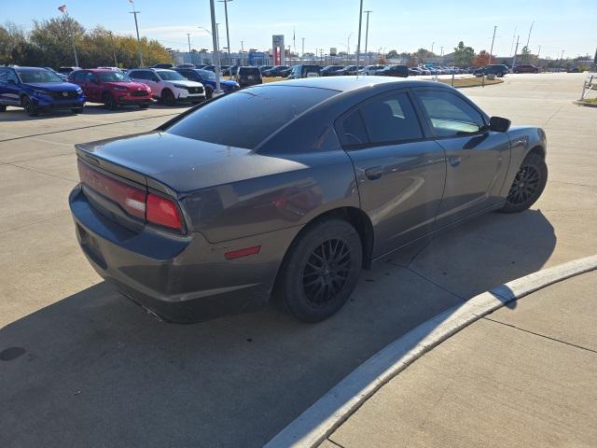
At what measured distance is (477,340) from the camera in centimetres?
276

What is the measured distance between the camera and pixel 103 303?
10.9ft

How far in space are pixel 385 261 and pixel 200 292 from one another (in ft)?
5.77

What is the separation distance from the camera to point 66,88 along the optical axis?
15.6 meters

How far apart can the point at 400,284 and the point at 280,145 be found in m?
1.58

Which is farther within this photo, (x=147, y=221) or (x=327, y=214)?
(x=327, y=214)

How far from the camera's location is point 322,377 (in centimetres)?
256

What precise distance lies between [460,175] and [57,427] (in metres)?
3.41

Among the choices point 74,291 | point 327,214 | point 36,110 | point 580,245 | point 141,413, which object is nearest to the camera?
point 141,413

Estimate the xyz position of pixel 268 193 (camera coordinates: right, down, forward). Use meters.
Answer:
(-0.17, -0.17, 2.52)

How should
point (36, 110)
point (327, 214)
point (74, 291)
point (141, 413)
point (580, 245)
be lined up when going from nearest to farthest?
1. point (141, 413)
2. point (327, 214)
3. point (74, 291)
4. point (580, 245)
5. point (36, 110)

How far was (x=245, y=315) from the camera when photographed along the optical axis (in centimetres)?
320

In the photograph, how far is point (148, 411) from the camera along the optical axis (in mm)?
2322

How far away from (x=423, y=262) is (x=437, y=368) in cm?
159

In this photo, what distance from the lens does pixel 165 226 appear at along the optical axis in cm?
236

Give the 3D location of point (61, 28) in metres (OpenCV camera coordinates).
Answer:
(-30.70, -25.27, 57.72)

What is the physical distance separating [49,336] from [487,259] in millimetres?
3552

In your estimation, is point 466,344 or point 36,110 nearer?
point 466,344

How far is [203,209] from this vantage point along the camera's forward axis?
7.53 ft

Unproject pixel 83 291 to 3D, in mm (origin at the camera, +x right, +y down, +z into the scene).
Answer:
(-1691, 532, 3510)

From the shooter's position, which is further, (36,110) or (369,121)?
(36,110)

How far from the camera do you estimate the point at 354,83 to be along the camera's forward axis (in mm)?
3490

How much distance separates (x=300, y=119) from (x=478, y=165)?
6.51 feet
